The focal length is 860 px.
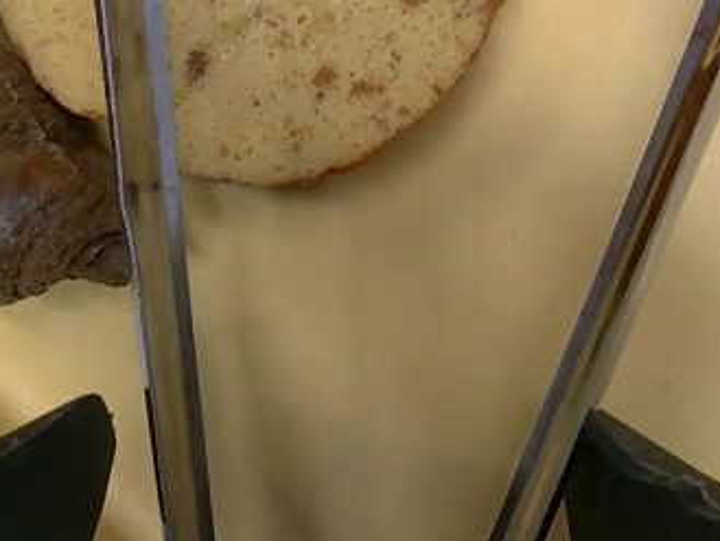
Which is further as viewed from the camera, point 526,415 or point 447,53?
point 526,415

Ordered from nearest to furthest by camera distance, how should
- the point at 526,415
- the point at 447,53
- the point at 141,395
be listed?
the point at 447,53, the point at 526,415, the point at 141,395

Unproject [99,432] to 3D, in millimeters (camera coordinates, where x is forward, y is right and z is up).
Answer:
(148, -45, -28)

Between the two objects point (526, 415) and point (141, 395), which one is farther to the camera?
point (141, 395)

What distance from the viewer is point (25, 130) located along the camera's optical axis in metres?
0.146

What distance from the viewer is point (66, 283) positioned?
0.179m

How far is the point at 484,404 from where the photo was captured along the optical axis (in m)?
0.155

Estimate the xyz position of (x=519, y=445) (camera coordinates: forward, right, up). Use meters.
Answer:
(0.153, 0.029, -0.032)

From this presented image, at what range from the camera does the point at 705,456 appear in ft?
0.472

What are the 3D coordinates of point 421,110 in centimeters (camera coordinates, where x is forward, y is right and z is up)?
(13.3, 0.9, 2.4)

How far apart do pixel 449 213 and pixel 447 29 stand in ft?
0.117

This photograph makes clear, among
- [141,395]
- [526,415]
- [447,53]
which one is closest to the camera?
[447,53]

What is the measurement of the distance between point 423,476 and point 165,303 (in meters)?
0.057

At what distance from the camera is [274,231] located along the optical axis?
165 millimetres

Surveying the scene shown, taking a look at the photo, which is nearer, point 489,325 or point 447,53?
point 447,53

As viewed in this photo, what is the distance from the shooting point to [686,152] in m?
0.142

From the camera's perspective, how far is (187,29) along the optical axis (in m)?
0.142

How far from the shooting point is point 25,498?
115 millimetres

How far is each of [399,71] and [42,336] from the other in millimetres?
99

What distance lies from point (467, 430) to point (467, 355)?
1.4cm

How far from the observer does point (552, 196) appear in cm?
14.9

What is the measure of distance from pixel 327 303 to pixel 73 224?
4.8 cm
